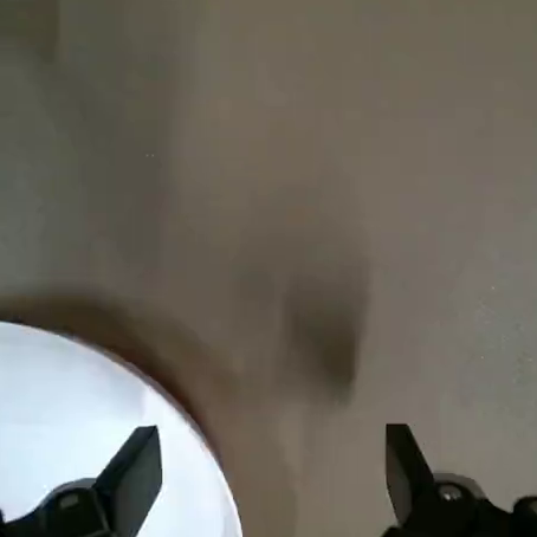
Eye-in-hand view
L/R of the plate near column 28, row 409 w.r.t. gripper: left
forward TCP travel left to the plate near column 28, row 409 (mm): 24
